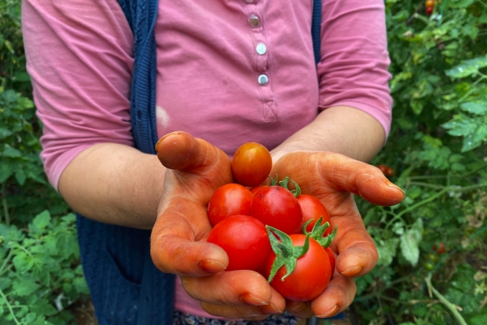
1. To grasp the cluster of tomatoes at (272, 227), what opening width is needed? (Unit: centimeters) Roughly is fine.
10 centimeters
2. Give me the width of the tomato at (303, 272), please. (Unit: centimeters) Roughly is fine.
6 centimeters
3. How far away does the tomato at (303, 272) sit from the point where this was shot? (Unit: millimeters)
461 millimeters
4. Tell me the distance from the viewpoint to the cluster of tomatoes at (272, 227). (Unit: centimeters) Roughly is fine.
47 centimeters
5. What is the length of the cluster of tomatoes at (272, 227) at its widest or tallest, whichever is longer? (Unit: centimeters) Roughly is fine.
14 centimeters
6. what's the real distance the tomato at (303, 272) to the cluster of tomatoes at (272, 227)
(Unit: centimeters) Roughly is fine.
5 centimeters
